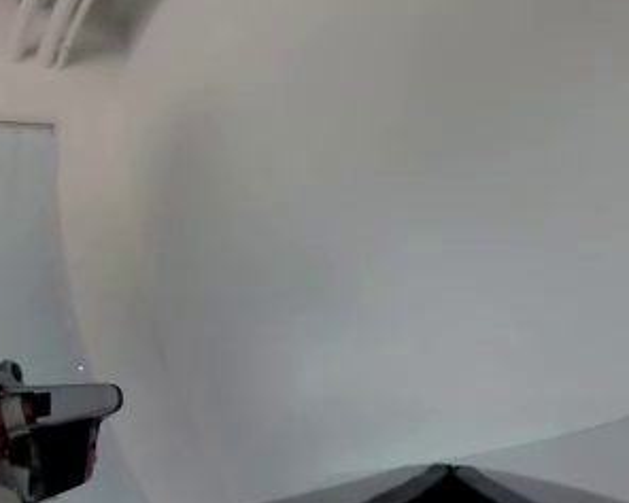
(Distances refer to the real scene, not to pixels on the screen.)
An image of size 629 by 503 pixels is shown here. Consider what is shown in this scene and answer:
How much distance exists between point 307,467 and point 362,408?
0.303m

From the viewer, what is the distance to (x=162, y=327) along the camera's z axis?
3.698ft

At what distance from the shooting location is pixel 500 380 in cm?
40.0

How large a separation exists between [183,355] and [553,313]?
1.052 m

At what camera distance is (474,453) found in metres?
0.429

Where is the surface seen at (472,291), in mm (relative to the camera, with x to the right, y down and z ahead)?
(228, 55, 431)

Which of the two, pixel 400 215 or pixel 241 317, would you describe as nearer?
pixel 400 215

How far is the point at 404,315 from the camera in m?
0.518

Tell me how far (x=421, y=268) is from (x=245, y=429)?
0.713m

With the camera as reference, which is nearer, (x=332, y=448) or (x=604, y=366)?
(x=604, y=366)

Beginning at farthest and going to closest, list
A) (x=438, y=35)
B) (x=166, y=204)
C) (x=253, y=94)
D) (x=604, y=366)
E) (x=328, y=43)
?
1. (x=166, y=204)
2. (x=253, y=94)
3. (x=328, y=43)
4. (x=438, y=35)
5. (x=604, y=366)

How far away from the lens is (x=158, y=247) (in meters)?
1.106

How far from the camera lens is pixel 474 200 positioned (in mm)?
425

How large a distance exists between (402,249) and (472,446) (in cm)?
36.6

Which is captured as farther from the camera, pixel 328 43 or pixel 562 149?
pixel 328 43

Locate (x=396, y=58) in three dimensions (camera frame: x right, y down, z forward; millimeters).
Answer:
(114, -332, 515)

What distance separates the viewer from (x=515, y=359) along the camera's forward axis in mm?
384

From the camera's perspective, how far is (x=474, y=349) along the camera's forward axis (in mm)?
430

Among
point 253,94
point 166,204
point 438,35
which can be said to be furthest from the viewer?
point 166,204

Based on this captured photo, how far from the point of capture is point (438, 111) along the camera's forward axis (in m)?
0.462

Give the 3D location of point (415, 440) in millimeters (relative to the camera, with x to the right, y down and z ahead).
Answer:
(168, 354, 518)

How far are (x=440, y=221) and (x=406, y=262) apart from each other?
0.290 feet

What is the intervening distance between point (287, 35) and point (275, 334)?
0.666 m
